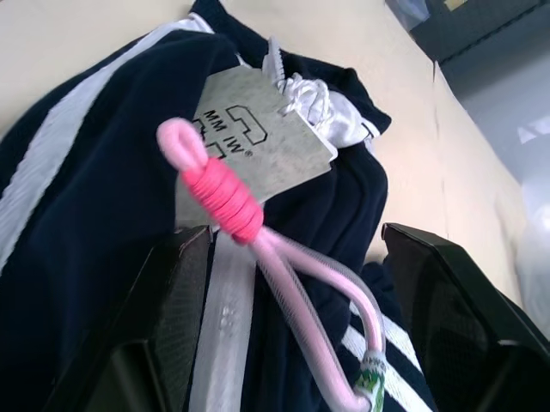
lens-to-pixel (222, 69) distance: 15 cm
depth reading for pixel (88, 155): 10 cm
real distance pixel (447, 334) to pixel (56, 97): 13 cm
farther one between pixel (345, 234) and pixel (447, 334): pixel (345, 234)
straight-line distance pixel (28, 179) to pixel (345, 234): 11 cm
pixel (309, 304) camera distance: 11 cm
